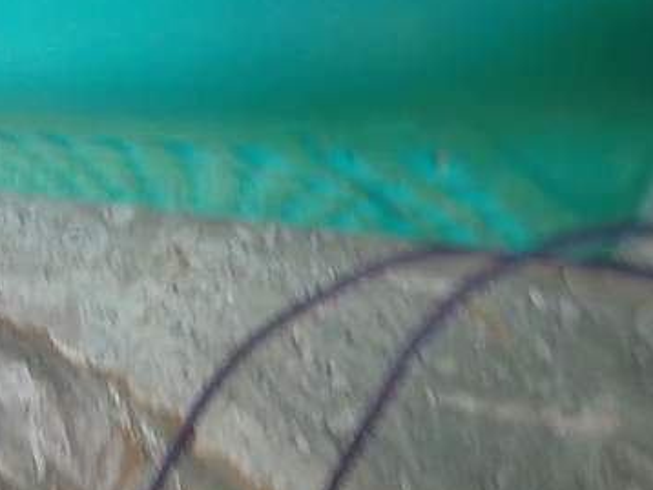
Which is further off, the surface at (637, 186) or the surface at (97, 332)?
a. the surface at (97, 332)
b. the surface at (637, 186)
Answer: a.
Camera-to-surface at (507, 388) range?
a. 21.3 centimetres
b. 11.9 centimetres
Answer: b.
What's the depth of the surface at (261, 465) in this frame?
a. 22.6 centimetres
b. 7.8 centimetres
c. 4.6 centimetres
d. 13.3 centimetres
Answer: d.
What's the straight distance from the surface at (591, 479) over to the surface at (371, 321)?
a. 3.0 centimetres
b. 4.9 centimetres
c. 1.2 centimetres
d. 1.9 centimetres
Answer: b.
What is the depth value of the surface at (265, 470)?
a. 20.4 centimetres
b. 31.6 centimetres
c. 13.2 centimetres
Answer: c.
Is the surface at (591, 479) more in the foreground than the surface at (371, 321)?
a. Yes
b. No
Answer: a.
